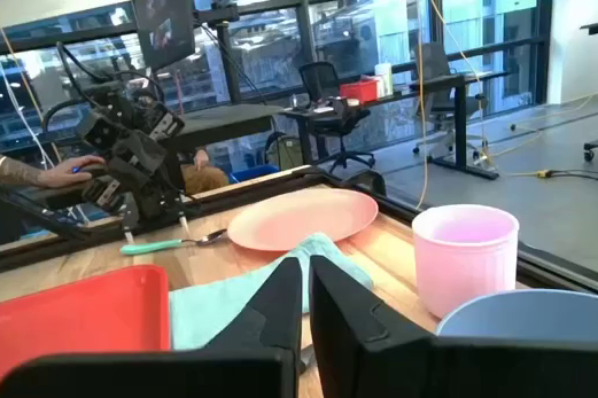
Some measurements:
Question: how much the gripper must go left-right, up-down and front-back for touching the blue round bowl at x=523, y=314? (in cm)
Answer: Shift 17.2 cm to the right, 10.7 cm down and 12.3 cm forward.

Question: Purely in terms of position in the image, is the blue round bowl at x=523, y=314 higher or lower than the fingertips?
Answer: In the image, the blue round bowl at x=523, y=314 appears lower than the fingertips.

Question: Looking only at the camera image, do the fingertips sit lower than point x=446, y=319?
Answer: No.

